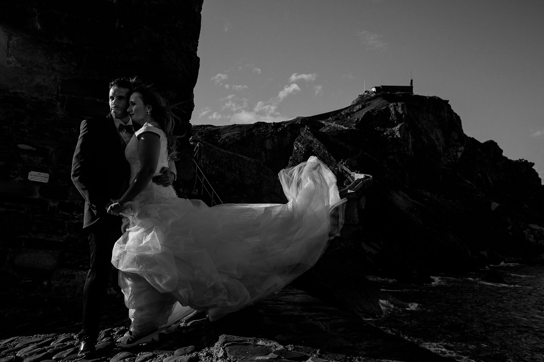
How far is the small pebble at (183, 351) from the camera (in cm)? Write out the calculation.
Opposite edges: (173, 353), (195, 348)
True span ≈ 14.5 cm
Span in the image = √((195 − 173)² + (353 − 348)²) = 23 px
Focal length ≈ 360 px
Depth = focal length × true span ÷ span in the image = 360 × 14.5 ÷ 23 = 227.0 cm
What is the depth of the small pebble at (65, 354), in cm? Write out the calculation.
Opposite edges: (52, 359), (78, 348)
True span ≈ 19.5 cm
Span in the image = √((78 − 52)² + (359 − 348)²) = 28 px
Depth = focal length × true span ÷ span in the image = 360 × 19.5 ÷ 28 = 250.7 cm
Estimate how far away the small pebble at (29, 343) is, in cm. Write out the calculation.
Opposite edges: (15, 345), (42, 338)
True span ≈ 22.5 cm
Span in the image = √((42 − 15)² + (345 − 338)²) = 28 px
Depth = focal length × true span ÷ span in the image = 360 × 22.5 ÷ 28 = 289.3 cm
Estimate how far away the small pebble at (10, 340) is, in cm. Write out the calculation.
Opposite edges: (0, 344), (19, 336)
True span ≈ 17.0 cm
Span in the image = √((19 − 0)² + (344 − 336)²) = 21 px
Depth = focal length × true span ÷ span in the image = 360 × 17.0 ÷ 21 = 291.4 cm
